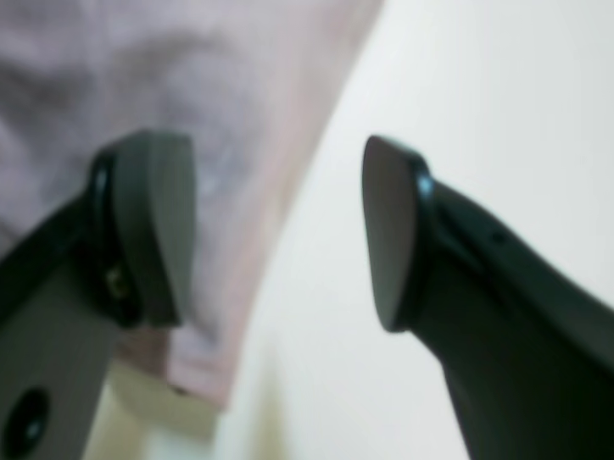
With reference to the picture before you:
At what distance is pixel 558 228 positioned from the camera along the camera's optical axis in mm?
208

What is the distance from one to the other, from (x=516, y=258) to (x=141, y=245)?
6.3 cm

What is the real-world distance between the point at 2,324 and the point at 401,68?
0.18 meters

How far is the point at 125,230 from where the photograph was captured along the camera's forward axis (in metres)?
0.08

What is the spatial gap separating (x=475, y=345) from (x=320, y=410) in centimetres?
12.0

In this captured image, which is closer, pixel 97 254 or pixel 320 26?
pixel 97 254

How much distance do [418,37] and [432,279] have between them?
0.15 m

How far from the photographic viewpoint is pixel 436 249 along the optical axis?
3.20 inches

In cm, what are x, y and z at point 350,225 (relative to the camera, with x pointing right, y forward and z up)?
(1.7, 19.0, 0.2)

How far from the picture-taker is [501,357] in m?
0.07

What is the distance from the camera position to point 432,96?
19.9cm

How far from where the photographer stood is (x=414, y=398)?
0.19 metres

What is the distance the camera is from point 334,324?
187 millimetres

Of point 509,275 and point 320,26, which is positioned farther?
point 320,26

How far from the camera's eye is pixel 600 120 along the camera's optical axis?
214mm

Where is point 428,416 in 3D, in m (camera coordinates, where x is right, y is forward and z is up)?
(0.048, 0.192, -0.074)
